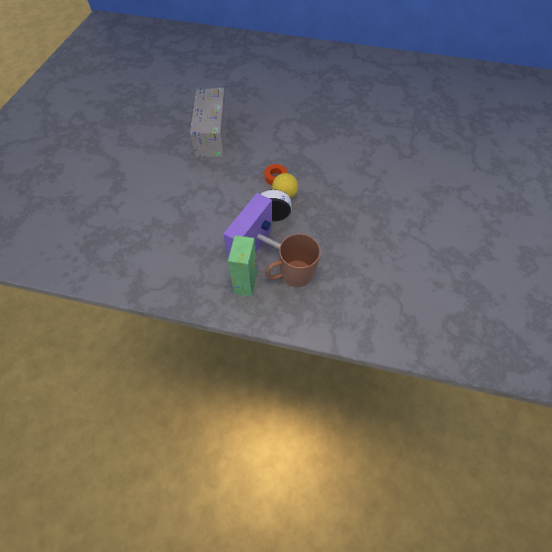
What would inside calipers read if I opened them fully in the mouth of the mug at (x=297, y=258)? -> 8 centimetres
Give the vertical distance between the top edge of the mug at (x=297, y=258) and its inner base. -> 9 centimetres
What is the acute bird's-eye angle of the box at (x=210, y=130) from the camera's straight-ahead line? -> 2 degrees
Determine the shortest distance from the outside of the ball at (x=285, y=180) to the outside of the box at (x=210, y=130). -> 19 centimetres
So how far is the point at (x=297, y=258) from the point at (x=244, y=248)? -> 18 centimetres
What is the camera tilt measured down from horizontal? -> 61 degrees
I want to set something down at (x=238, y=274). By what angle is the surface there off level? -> 90 degrees
